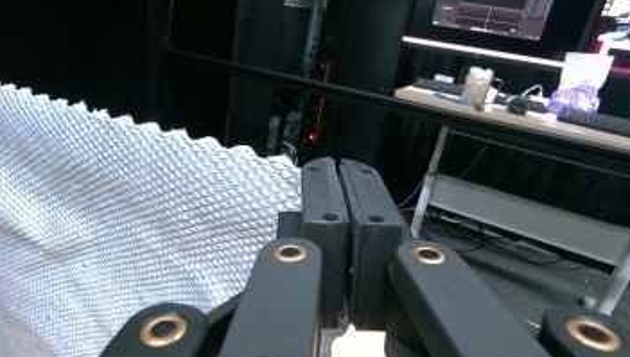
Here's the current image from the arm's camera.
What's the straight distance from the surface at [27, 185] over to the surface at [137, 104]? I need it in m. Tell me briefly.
Estimated: 1.41 m.
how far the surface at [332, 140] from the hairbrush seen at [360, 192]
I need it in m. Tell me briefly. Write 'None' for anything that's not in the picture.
None
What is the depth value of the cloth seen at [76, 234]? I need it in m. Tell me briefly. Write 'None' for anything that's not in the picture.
I'd say 0.16 m.
